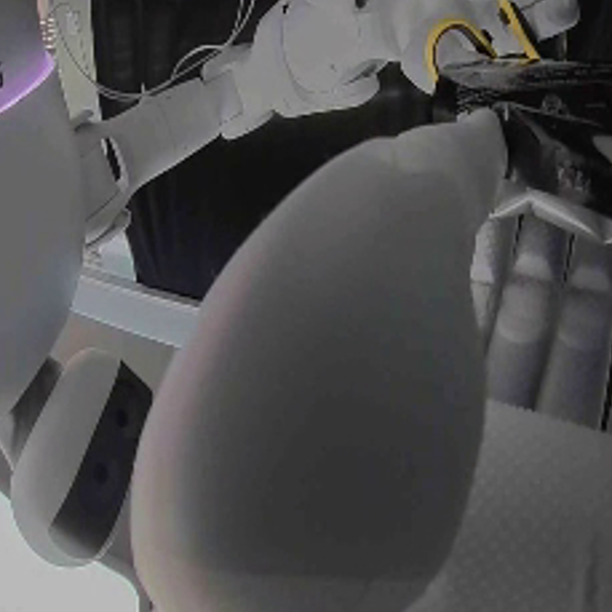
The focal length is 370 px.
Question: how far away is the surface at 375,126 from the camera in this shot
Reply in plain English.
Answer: The depth of the surface at 375,126 is 1.061m.

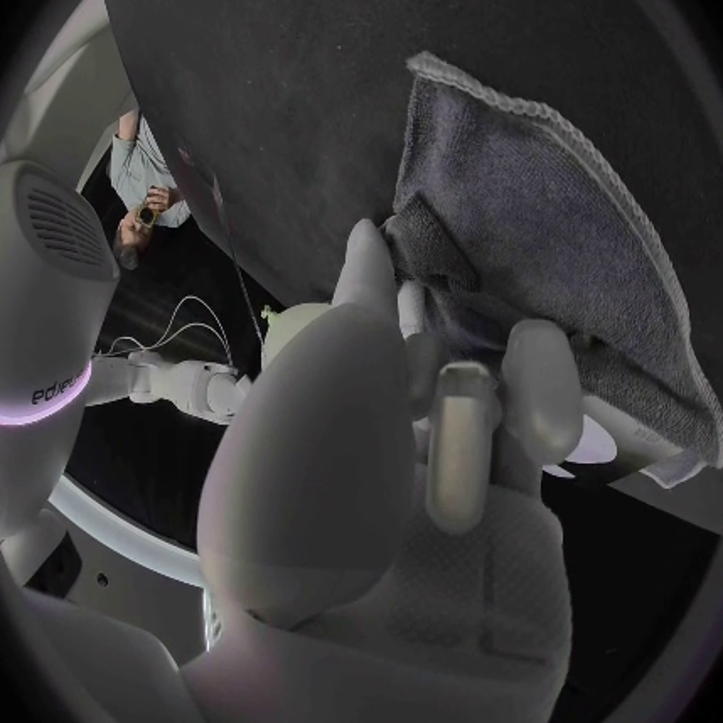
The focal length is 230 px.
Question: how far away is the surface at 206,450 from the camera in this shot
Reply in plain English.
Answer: The depth of the surface at 206,450 is 1.068m.

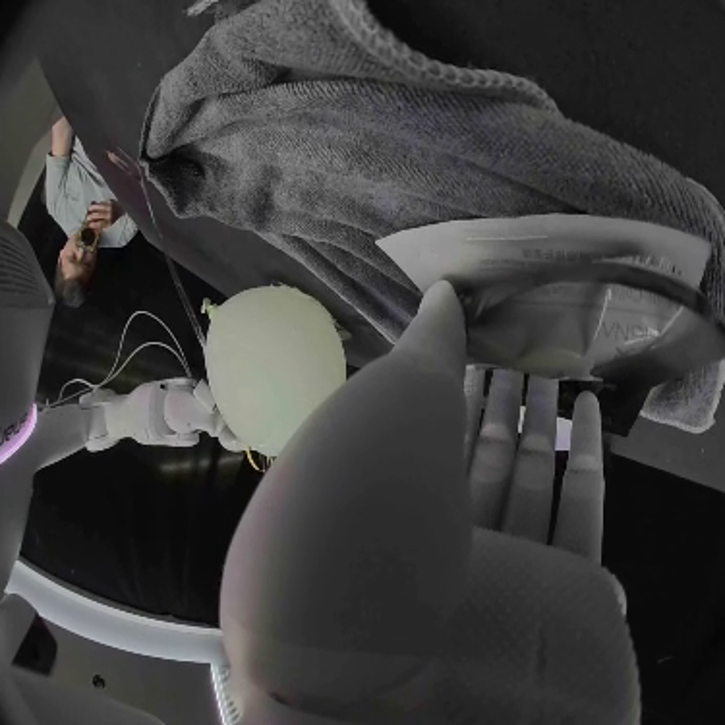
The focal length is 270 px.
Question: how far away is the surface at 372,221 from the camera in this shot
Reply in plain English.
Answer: The depth of the surface at 372,221 is 0.118m.

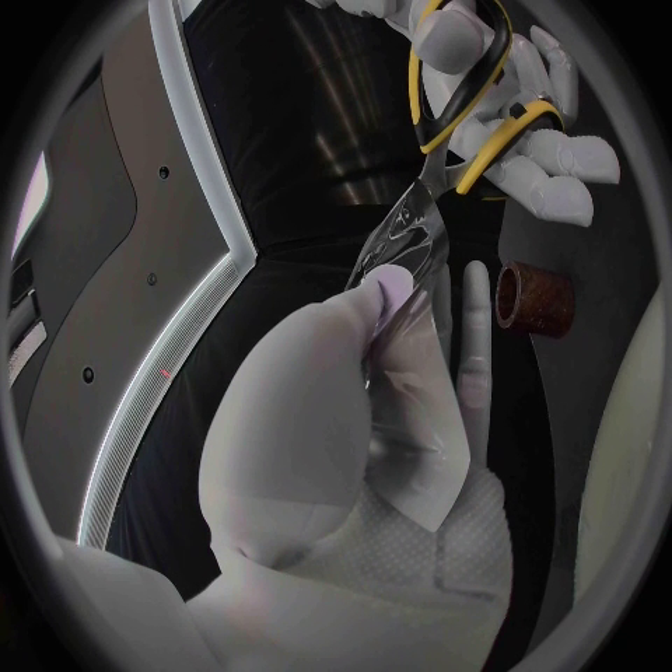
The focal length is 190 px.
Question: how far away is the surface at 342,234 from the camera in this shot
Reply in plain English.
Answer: The depth of the surface at 342,234 is 1.060m.

